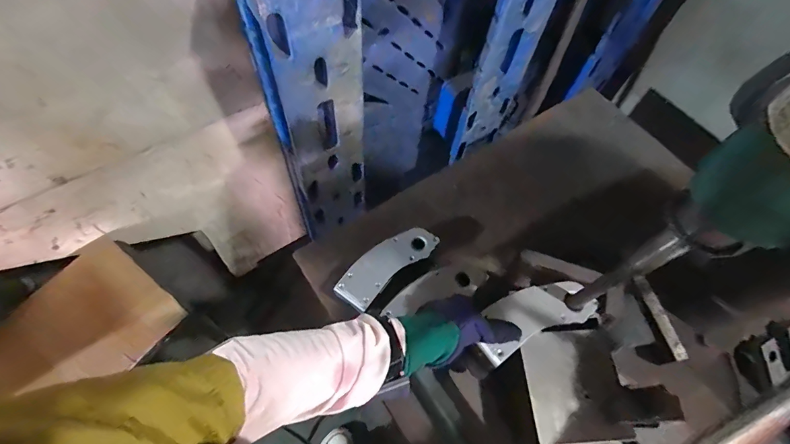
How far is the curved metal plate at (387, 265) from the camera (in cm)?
63.7
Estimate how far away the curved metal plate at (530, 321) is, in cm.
51.3
